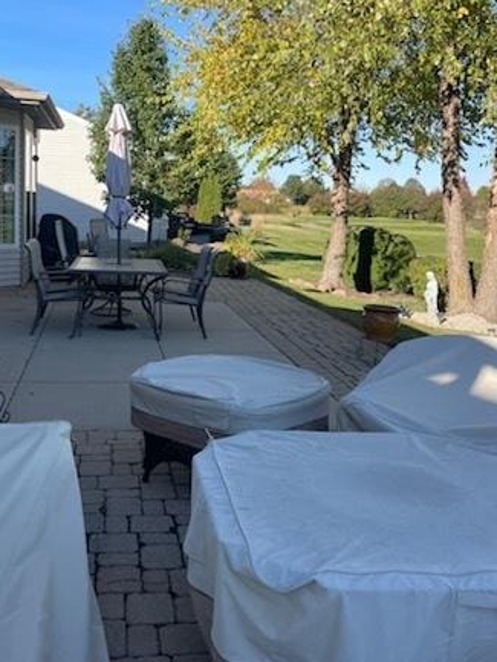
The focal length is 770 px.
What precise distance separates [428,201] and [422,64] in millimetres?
37475

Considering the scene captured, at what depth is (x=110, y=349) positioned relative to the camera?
7.58 meters

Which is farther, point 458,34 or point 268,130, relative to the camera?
point 268,130

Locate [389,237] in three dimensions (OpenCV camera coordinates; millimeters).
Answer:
(2763, -1844, 15155)

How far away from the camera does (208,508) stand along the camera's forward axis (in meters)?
2.37

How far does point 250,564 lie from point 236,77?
1138cm

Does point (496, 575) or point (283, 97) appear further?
point (283, 97)

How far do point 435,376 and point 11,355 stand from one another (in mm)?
4310

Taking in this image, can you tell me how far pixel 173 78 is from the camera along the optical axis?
14.9 meters

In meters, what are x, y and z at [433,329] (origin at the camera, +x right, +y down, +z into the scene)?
(2.53, -0.03, 10.68)

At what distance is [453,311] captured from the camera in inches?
464

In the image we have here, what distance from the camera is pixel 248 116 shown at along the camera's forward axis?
12.5 metres

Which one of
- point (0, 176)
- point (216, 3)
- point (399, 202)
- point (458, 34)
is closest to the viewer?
point (458, 34)

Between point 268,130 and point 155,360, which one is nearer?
point 155,360

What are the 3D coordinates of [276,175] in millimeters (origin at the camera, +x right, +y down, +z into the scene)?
(596, -3383, 16465)

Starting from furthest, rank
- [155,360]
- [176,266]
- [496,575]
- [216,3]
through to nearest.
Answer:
[176,266] → [216,3] → [155,360] → [496,575]

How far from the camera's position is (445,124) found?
1159cm

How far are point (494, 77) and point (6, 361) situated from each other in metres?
6.84

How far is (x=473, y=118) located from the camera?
12.1m

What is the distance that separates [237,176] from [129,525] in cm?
2746

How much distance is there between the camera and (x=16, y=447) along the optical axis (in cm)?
204

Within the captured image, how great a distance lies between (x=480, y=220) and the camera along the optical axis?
2586cm

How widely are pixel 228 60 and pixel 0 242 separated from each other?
4.80 m
